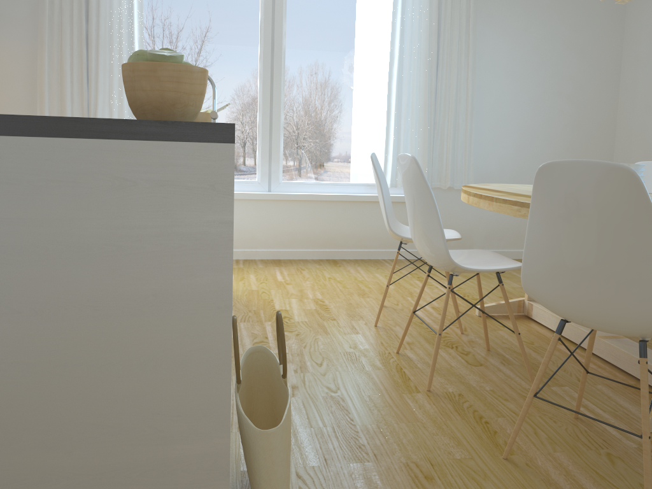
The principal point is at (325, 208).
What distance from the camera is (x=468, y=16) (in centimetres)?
463

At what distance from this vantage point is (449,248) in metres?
4.88

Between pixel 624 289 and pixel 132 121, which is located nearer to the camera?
pixel 132 121

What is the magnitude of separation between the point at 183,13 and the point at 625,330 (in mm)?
3944

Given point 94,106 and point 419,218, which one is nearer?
point 419,218

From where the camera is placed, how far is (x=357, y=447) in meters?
1.72

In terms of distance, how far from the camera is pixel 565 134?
4.95 m

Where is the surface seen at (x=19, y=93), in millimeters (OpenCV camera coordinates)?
(-2269, -851, 4171)

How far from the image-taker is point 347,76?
4662 mm

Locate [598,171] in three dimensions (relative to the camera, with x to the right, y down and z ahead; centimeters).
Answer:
(66, -9, 137)

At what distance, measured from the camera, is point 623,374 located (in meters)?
2.38

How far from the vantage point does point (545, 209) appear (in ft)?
4.97

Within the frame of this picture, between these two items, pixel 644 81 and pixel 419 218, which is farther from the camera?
pixel 644 81

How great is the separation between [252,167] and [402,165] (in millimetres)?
2507

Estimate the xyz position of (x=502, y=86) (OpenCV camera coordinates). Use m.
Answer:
(1.50, -1.05, 4.80)

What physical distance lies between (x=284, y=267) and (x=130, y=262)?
3.22 metres

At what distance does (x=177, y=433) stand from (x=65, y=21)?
3.82 metres

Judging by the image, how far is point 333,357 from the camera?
247cm

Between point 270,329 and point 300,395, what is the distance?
775mm

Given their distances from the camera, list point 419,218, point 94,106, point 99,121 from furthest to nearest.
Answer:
point 94,106
point 419,218
point 99,121

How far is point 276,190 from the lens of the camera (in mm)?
4632

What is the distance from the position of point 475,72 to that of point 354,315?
2574 millimetres

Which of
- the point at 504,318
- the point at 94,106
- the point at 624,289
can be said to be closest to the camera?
the point at 624,289
